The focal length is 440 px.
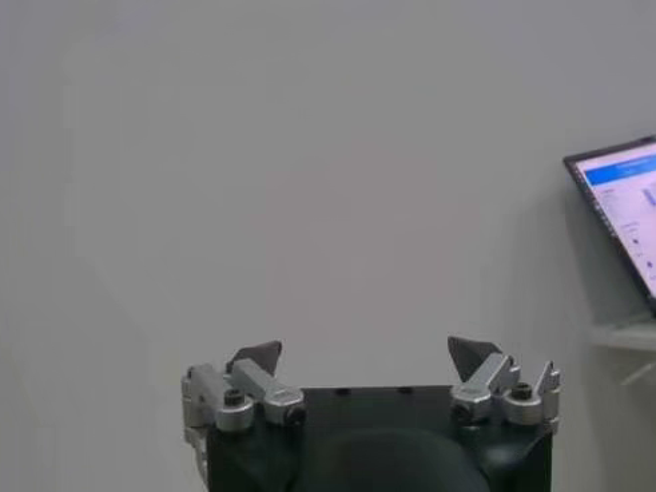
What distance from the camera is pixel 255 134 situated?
60.8 centimetres

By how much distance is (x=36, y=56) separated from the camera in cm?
59.9

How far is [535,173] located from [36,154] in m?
0.683

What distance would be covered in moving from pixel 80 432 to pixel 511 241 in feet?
2.038

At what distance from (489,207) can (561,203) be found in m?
0.115

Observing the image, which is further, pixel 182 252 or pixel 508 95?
pixel 508 95

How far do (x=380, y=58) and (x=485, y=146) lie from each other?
200 mm

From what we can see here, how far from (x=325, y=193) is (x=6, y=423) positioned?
48.9cm

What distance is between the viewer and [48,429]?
55.5 cm

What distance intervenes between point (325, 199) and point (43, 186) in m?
0.361

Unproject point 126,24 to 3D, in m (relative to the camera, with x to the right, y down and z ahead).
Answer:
(-0.272, -0.298, 0.612)

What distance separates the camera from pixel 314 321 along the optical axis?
0.585m

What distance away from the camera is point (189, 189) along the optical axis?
59.3 cm

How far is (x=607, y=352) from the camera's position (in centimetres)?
60.8

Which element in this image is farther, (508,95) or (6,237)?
(508,95)

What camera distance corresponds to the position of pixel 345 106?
62.3 centimetres

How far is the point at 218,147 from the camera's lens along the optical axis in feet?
1.975

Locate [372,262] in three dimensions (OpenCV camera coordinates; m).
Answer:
(0.061, 0.023, 0.600)

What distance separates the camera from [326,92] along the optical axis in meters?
0.623

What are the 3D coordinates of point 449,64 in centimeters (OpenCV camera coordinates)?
(18.1, -26.8, 64.5)
